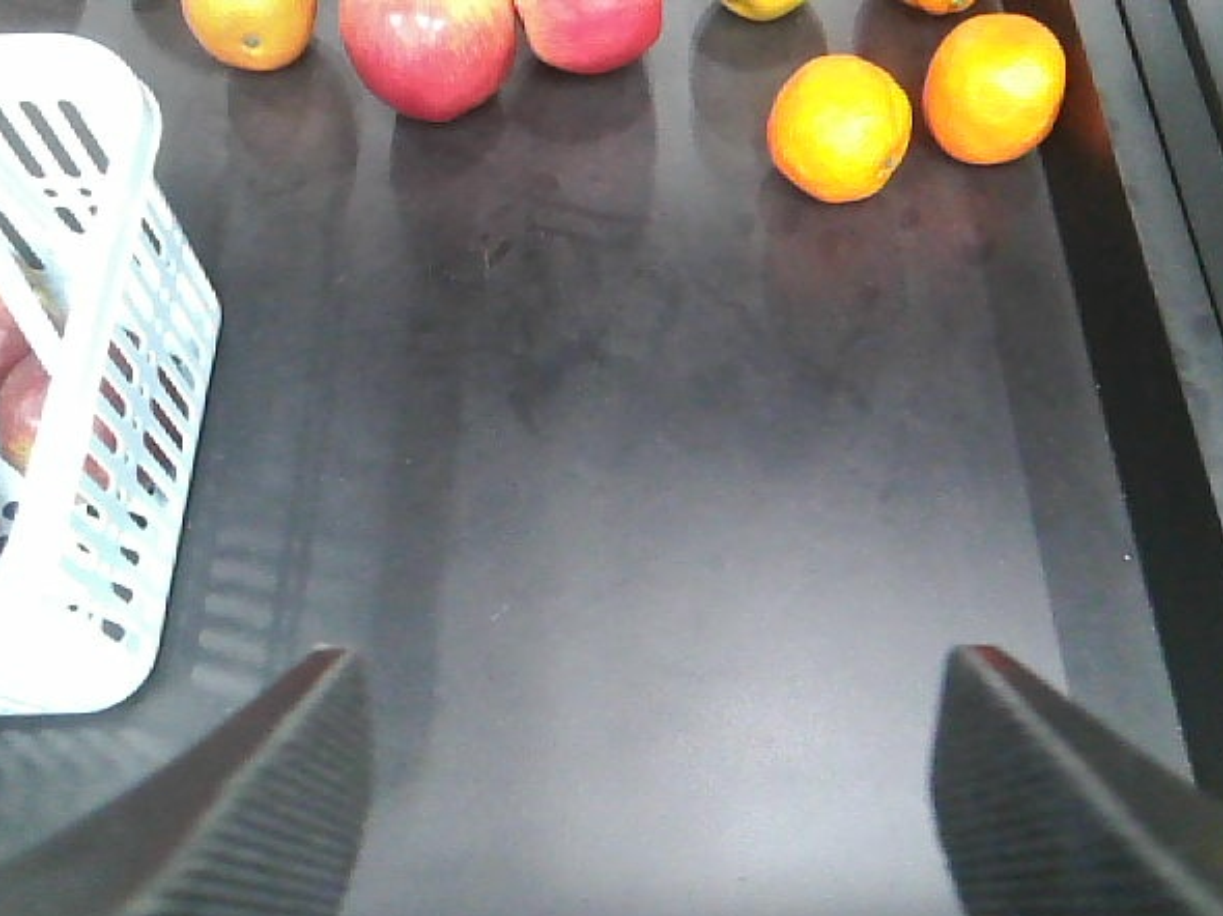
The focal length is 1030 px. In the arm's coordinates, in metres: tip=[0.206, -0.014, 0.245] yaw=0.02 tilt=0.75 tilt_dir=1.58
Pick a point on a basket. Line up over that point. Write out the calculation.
Basket: pixel (86, 533)
Spot straight below the gripper: (626, 843)
Offset right in the image ≈ -0.208 m
Offset up in the image ≈ 0.105 m
Image right, in the arm's axes = (cos(yaw), sin(yaw)) = (cos(0.02), sin(0.02)) = (1.000, 0.020)
Image up, in the arm's axes = (-sin(yaw), cos(yaw)) = (-0.020, 1.000)
Move = offset right × image right + offset up × image up = -0.208 × (1.000, 0.020) + 0.105 × (-0.020, 1.000) = (-0.210, 0.101) m
Target = tip + move = (0.206, -0.014) + (-0.210, 0.101) = (-0.004, 0.087) m
Distance to move = √((-0.210)² + 0.101²) = 0.233 m
Lined up to begin with (within 0.02 m)? 0.233 ≥ 0.02, so no
